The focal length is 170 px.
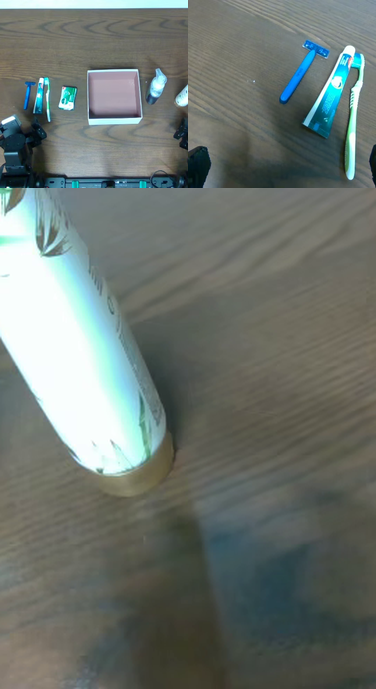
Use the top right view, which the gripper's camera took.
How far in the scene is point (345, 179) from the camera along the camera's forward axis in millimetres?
176

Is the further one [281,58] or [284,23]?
[284,23]

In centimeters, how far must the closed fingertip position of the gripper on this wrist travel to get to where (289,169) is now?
9.0

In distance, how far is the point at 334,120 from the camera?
20.9cm

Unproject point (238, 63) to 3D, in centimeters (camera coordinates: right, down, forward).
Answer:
(-5.9, -4.1, 23.3)

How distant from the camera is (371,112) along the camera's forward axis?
0.22 meters

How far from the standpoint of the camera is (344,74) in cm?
22.4

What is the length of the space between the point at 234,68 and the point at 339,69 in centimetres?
14.1

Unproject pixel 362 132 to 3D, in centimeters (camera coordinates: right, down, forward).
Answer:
(9.9, 4.7, 20.6)

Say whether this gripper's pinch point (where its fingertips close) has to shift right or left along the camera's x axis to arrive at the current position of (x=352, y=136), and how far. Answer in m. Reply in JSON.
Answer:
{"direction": "right", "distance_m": 0.080}

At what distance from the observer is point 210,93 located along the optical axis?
0.20 metres

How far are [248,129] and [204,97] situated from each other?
6.5 cm

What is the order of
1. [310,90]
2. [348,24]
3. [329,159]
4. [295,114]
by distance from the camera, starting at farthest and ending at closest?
[348,24] > [310,90] > [295,114] > [329,159]

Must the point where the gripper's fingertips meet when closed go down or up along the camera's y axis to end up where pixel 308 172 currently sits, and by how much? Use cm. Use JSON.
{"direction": "down", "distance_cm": 4.8}

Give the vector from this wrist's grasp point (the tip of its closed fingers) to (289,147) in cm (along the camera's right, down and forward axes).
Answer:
(0.7, 2.4, 9.1)

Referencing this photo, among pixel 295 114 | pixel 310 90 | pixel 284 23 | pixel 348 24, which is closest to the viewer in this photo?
pixel 295 114

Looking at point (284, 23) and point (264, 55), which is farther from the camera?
point (284, 23)

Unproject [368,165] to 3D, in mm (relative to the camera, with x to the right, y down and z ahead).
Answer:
(43, 35, 82)

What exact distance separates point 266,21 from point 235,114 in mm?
174

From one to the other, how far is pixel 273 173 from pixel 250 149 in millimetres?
34

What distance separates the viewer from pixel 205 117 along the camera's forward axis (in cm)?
19.0

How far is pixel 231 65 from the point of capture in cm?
23.0

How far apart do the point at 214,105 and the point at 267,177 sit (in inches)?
3.93

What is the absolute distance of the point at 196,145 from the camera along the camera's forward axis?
17.4 cm

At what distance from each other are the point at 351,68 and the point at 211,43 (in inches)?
8.30

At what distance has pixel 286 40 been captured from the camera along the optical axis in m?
0.27

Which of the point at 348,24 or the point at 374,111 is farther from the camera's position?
the point at 348,24
